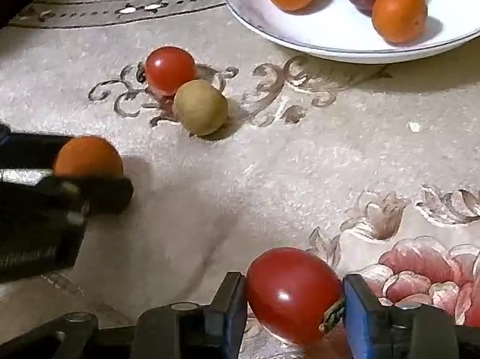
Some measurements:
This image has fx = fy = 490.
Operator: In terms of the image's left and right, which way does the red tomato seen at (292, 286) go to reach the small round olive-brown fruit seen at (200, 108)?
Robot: left
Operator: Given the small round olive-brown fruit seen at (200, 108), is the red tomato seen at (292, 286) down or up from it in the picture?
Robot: down
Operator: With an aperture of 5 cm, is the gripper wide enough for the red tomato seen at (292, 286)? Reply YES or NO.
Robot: YES
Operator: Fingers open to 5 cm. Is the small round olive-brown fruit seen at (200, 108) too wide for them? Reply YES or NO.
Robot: NO
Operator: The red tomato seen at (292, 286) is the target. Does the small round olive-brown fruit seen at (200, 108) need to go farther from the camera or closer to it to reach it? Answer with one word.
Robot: closer
